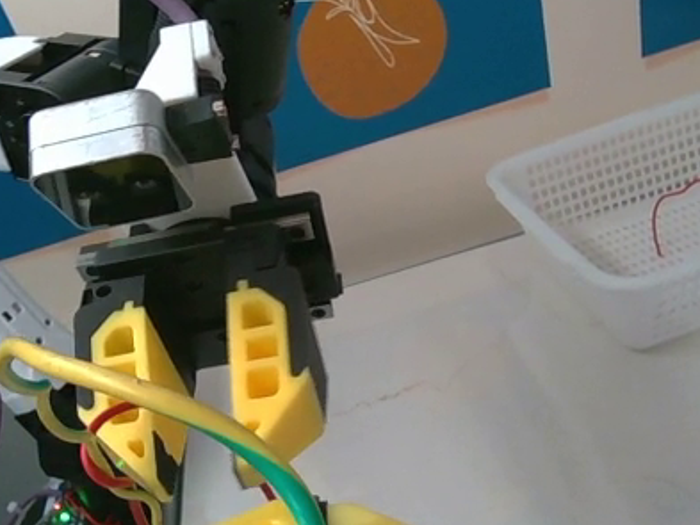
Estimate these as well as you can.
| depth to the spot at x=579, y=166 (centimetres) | 75.0 |
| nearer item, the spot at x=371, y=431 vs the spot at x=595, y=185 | spot at x=371, y=431 |
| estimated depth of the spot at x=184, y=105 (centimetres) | 20.2 |
